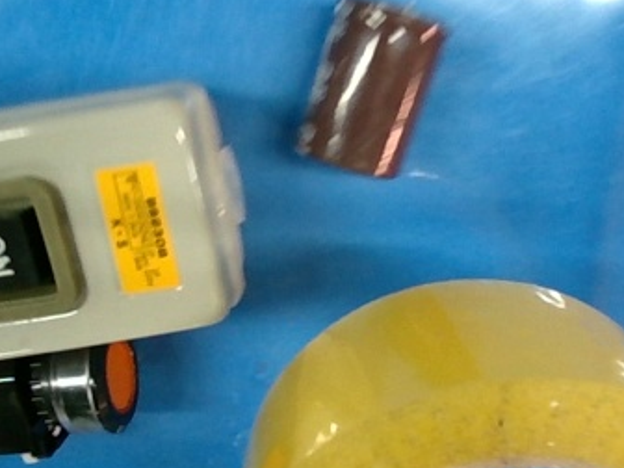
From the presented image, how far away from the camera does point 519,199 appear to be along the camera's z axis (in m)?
0.22

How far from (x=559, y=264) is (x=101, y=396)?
0.473 ft

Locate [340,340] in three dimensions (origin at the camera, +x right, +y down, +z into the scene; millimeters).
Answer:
(6, 21, 137)

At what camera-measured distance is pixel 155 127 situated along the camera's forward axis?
165mm

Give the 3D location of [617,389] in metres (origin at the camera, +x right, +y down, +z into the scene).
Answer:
(0.044, 0.022, 0.102)

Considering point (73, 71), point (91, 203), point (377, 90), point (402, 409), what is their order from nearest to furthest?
point (402, 409) < point (91, 203) < point (377, 90) < point (73, 71)

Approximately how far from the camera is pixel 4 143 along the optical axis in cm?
16.5

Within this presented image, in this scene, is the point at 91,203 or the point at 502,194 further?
the point at 502,194

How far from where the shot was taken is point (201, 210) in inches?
6.73

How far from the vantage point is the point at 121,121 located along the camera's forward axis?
0.538 feet

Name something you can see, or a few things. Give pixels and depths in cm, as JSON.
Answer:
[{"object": "grey switch box", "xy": [17, 238], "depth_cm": 16.6}, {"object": "tape", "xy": [535, 418], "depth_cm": 10.3}, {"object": "orange cap", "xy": [121, 377], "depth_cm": 21.5}]

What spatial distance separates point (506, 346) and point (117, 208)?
0.10 metres

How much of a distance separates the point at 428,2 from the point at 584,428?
138 millimetres

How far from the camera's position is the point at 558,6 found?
0.675ft

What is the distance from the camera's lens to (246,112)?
212 millimetres

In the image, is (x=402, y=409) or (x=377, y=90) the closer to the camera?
(x=402, y=409)

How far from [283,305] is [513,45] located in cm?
10.3

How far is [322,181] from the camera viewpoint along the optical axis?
218 millimetres
